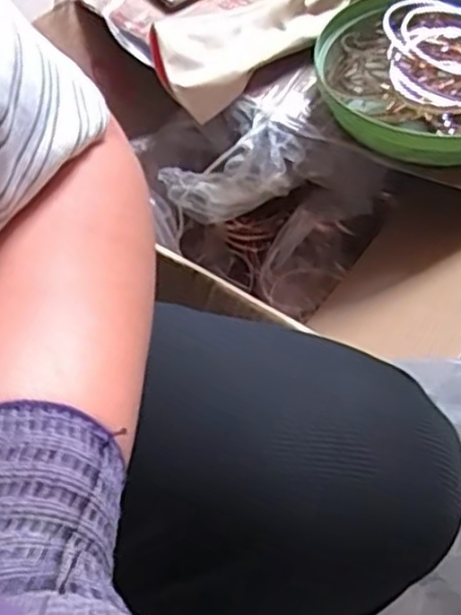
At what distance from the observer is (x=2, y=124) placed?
24.8cm

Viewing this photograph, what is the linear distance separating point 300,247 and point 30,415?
637 mm

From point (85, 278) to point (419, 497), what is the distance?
0.745ft

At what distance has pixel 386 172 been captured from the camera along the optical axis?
84.6 centimetres

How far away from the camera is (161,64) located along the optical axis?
0.708m

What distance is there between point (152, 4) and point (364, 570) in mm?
619

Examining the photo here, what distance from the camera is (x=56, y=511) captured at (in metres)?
0.196

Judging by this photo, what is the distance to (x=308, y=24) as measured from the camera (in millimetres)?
753

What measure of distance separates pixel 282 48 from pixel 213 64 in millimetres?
76

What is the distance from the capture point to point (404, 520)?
388 millimetres

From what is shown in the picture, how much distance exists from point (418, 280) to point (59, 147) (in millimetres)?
458

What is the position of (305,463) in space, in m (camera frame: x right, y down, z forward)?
(0.042, 0.088, 0.401)

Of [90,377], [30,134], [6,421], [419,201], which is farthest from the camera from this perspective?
[419,201]

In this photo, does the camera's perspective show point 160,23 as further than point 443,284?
Yes

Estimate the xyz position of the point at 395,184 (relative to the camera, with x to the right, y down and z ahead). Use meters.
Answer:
(0.194, -0.144, 0.857)

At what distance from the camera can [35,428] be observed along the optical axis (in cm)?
21.4

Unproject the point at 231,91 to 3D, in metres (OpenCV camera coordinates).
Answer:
(0.001, -0.207, 0.710)

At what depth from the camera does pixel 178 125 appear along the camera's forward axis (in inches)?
32.64

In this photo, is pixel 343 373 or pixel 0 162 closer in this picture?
pixel 0 162

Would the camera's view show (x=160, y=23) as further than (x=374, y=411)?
Yes

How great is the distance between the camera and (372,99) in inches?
27.44

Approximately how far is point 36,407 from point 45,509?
36 millimetres

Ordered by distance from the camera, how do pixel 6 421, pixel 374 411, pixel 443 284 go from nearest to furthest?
pixel 6 421, pixel 374 411, pixel 443 284
